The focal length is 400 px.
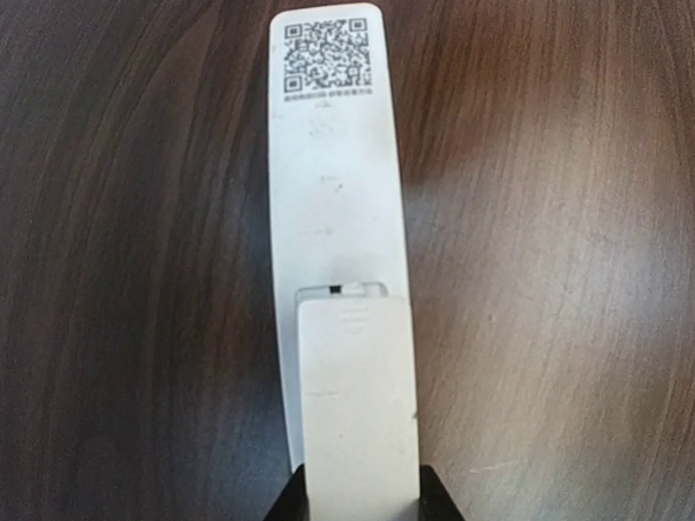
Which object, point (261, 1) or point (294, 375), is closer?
point (294, 375)

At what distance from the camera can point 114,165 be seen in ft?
0.432

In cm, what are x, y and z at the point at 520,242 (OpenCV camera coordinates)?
(5.6, -0.6, 11.9)

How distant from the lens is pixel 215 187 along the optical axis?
0.128m

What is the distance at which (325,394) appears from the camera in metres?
0.077

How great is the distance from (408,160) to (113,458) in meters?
0.156

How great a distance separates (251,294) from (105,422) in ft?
0.267

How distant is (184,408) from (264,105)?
0.109m

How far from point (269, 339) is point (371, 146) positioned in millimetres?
66

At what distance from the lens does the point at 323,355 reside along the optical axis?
0.258 ft

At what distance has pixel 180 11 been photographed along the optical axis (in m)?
0.135

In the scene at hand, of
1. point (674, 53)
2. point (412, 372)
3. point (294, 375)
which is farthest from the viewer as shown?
point (674, 53)

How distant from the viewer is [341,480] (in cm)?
7.2

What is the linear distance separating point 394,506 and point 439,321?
0.061 metres

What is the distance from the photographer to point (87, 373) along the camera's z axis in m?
0.127

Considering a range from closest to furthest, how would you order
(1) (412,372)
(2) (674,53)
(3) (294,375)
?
1. (1) (412,372)
2. (3) (294,375)
3. (2) (674,53)

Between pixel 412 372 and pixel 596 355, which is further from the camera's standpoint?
pixel 596 355

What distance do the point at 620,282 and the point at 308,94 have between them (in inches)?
4.71

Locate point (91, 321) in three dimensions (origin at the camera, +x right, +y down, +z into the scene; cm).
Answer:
(-9.8, 2.2, 12.8)

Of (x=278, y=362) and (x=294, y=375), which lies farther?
(x=278, y=362)

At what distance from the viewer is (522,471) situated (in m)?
0.113

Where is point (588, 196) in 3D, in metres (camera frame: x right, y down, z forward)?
(0.083, -0.023, 0.119)

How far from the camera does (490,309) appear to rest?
118 mm
